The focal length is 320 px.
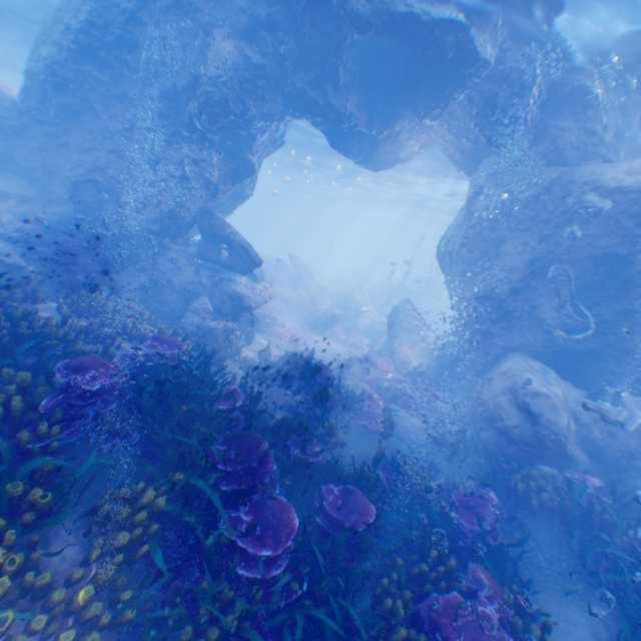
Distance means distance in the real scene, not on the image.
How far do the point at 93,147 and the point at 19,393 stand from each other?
1193cm

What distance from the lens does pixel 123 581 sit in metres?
3.81

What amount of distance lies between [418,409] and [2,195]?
18758mm

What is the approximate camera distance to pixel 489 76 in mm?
10172

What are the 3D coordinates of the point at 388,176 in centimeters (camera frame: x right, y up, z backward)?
(627, 1332, -2970)

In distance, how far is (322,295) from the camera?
2659 centimetres

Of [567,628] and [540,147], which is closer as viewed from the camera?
[567,628]

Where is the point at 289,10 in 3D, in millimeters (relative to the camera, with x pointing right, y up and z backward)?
(-947, 9611, -9938)

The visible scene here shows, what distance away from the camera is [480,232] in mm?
13016

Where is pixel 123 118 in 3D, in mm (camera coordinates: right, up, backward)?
(-7585, 7778, -12352)

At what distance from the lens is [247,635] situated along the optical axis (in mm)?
3869

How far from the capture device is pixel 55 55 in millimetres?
11391

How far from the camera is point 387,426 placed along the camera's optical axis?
1036cm

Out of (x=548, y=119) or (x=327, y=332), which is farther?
(x=327, y=332)

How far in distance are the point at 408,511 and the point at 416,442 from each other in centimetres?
332

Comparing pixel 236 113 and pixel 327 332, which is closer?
pixel 236 113

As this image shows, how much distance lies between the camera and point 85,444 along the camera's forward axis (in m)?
4.96

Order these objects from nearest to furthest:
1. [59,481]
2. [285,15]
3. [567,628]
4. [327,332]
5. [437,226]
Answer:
1. [59,481]
2. [567,628]
3. [285,15]
4. [327,332]
5. [437,226]

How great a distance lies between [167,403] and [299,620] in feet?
12.8

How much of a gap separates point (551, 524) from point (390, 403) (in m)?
5.91

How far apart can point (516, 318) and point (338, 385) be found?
6964 millimetres

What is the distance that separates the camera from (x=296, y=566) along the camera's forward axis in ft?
16.7

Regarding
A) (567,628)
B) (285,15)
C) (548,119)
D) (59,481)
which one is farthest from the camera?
(548,119)
